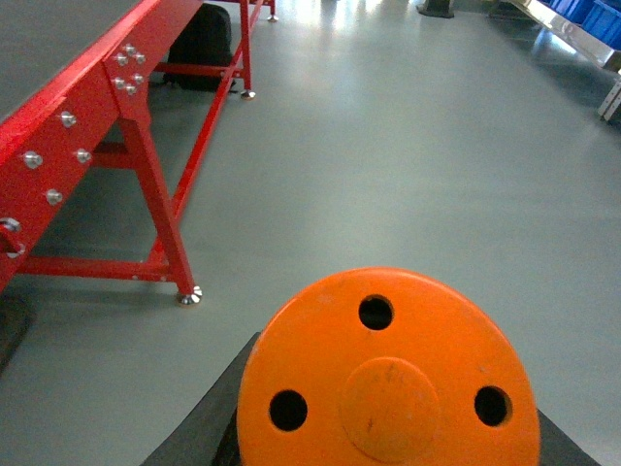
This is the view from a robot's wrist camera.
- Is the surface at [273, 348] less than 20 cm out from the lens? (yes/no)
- Yes
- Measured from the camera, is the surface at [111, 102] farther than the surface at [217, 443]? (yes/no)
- Yes
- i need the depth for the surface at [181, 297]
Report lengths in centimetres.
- 121 cm
